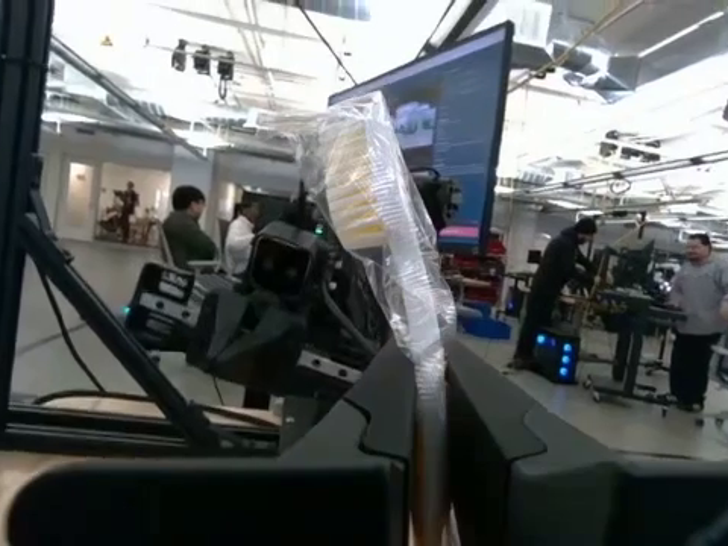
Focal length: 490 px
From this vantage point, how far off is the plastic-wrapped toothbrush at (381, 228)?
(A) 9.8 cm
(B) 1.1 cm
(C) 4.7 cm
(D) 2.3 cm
(A)
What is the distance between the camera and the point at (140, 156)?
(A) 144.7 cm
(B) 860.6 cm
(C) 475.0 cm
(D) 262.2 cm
(C)
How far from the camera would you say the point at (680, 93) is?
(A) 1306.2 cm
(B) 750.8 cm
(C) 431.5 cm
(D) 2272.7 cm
(C)
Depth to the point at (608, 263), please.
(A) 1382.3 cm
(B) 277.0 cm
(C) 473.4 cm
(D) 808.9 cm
(C)
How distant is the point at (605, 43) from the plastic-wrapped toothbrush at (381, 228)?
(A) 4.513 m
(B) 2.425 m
(A)
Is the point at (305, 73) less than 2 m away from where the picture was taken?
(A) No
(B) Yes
(A)
